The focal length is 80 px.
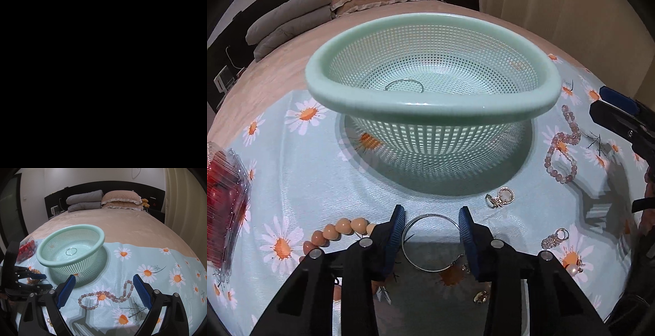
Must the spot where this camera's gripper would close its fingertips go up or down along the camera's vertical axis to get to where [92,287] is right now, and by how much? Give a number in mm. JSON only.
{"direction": "down", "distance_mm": 44}

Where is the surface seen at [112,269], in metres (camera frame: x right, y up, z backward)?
(0.024, -0.042, -0.211)

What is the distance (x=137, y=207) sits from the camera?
3.312 ft

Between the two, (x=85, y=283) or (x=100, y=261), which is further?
(x=100, y=261)

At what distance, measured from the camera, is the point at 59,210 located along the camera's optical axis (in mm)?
1480

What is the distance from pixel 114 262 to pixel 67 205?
77.27 inches

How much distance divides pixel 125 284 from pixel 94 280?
77 mm

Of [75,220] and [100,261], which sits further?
[75,220]

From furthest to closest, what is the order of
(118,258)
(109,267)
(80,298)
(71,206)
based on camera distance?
(71,206), (118,258), (109,267), (80,298)

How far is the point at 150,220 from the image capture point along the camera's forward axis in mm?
613

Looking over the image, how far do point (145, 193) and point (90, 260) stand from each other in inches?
70.61

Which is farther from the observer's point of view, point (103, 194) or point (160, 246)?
point (103, 194)

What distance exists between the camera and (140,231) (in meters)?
0.388

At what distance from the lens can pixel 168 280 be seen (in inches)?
5.99

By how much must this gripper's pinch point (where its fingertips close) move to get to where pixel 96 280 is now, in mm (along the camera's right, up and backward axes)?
(-18, -31, -63)

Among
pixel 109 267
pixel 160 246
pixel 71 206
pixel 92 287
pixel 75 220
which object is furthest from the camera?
pixel 71 206

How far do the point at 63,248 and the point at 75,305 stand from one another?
8.85 inches

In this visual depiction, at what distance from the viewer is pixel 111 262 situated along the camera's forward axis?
0.229 m

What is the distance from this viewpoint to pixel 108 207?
3.790ft

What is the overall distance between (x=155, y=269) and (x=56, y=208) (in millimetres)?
1983

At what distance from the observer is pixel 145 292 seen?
2.87 inches

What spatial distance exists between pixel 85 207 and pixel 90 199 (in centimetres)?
16.6

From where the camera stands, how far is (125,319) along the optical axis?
0.113m

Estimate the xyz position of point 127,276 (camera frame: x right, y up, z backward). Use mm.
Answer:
(61, -57, -189)

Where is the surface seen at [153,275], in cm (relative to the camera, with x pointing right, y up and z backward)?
(13.4, -5.8, -17.7)

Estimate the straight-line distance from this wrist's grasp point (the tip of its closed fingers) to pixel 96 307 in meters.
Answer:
0.078

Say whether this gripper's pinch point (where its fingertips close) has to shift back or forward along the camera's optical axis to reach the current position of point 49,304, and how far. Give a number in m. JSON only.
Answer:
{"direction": "back", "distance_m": 0.080}
